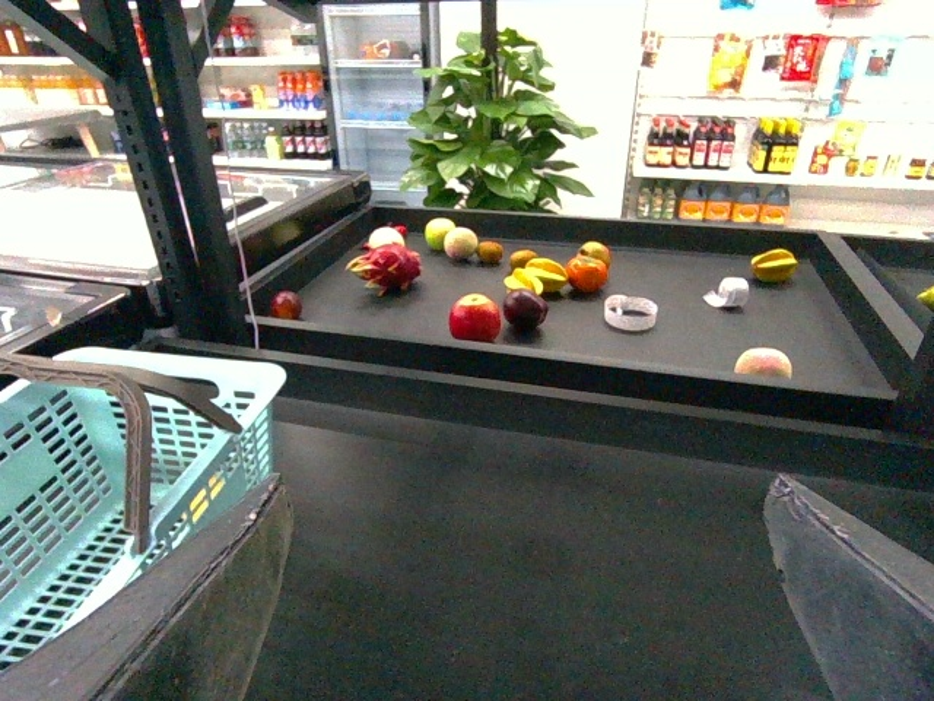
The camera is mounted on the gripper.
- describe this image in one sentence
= A gripper camera view inside a shop, looking over a black surface toward a black display tray with scattered fruit, with a teal basket on the left and stocked shelves behind.
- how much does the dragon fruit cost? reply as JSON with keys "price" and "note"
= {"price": null, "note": "can't tell the price from the photo"}
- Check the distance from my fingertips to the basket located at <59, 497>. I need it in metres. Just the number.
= 0.065
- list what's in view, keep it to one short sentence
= Assorted fruit, a black display tray, a plastic basket, a leafy plant, a small white cap, a white ring, bottles on shelves, a glass-door fridge and two gripper fingers.
